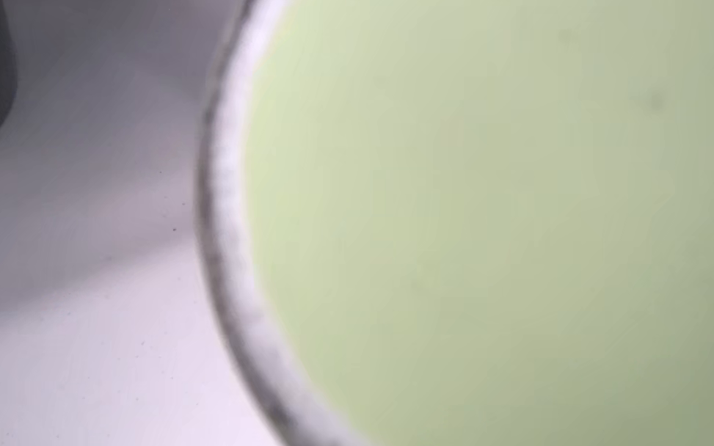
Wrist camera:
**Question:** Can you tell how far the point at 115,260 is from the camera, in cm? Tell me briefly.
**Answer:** About 21.2 centimeters from the camera.

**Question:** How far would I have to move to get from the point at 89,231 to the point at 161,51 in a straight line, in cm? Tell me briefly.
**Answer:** I'd say 8.2 centimeters.

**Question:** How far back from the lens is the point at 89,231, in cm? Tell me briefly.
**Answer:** Depth: 20.8 centimeters.

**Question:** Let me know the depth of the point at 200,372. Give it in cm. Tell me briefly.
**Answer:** The point at 200,372 sits about 22.2 centimeters away.

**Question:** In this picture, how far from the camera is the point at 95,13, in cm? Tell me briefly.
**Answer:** It's roughly 21.7 centimeters from the lens.

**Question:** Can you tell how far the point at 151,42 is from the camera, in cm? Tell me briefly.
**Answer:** I'd say 22.7 centimeters.

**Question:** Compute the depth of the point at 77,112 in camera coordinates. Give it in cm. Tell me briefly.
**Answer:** Depth: 21.1 centimeters.

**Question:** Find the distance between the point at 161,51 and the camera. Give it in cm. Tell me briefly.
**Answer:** Roughly 22.9 centimeters.

